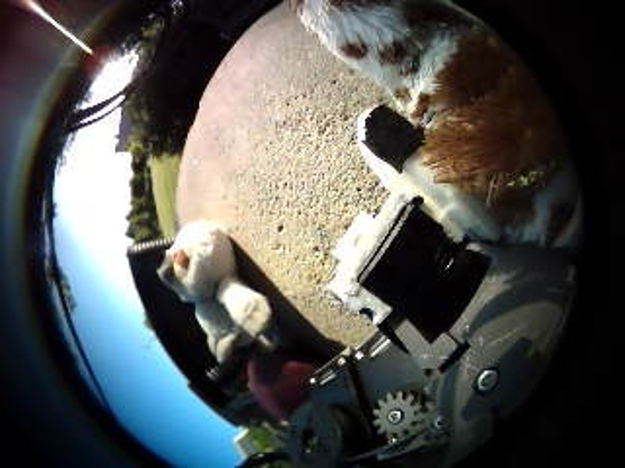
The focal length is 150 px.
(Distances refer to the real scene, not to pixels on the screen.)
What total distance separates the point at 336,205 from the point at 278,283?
0.093 metres

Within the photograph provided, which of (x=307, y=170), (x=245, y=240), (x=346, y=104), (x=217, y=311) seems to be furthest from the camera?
(x=245, y=240)

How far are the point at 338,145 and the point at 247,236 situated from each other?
11.5cm

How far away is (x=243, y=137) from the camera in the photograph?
10.8cm

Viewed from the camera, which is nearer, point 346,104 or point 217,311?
point 346,104

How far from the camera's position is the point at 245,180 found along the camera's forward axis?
119mm

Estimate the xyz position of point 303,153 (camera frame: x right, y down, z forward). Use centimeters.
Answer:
(-0.5, -4.7, 8.3)

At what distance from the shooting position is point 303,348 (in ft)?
0.481

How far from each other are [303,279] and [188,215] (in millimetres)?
294

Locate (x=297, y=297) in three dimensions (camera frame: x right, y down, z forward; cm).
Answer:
(-1.2, 5.9, 12.3)

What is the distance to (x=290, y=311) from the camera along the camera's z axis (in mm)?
135

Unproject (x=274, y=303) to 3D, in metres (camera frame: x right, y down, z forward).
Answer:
(-0.040, 0.078, 0.147)

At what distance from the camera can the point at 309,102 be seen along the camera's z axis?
71mm

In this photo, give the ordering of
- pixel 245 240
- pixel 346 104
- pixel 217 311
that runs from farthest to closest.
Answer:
1. pixel 245 240
2. pixel 217 311
3. pixel 346 104

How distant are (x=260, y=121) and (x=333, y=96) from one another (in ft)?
0.196

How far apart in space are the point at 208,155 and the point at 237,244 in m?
0.121

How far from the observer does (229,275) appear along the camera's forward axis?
128mm

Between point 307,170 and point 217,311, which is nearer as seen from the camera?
point 307,170

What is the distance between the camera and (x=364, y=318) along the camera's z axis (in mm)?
93

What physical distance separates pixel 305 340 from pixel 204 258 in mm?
132

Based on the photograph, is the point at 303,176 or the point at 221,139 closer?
the point at 303,176

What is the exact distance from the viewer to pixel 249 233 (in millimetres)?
135

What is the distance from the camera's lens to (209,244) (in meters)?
0.118
